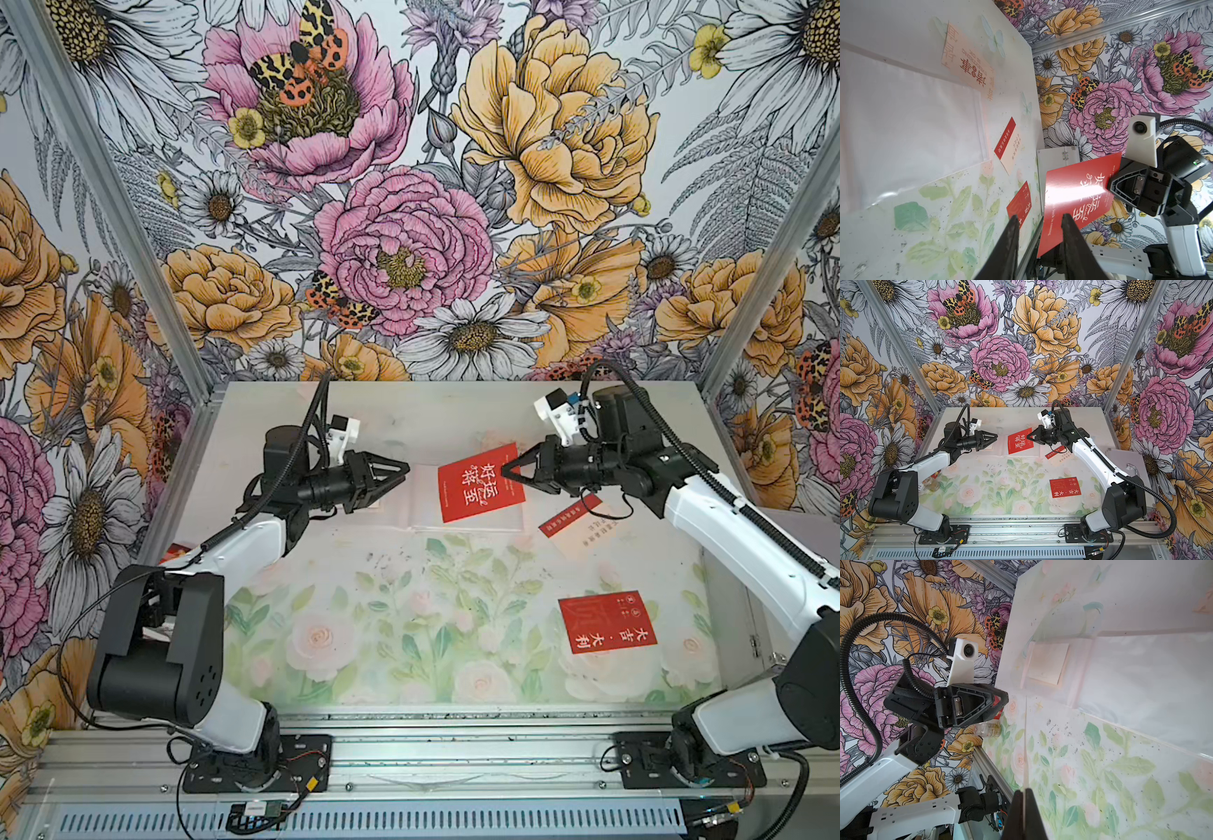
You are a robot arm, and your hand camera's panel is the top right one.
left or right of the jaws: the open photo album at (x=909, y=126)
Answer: left
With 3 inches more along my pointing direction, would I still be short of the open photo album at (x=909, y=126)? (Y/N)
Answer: Y
